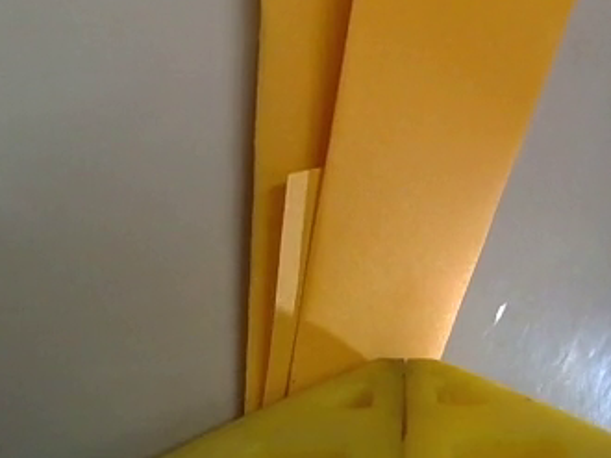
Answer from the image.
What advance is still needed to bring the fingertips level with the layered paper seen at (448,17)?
1.8 centimeters
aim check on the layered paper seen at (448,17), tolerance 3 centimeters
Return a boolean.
false
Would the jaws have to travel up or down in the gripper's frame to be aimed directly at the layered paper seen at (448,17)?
up
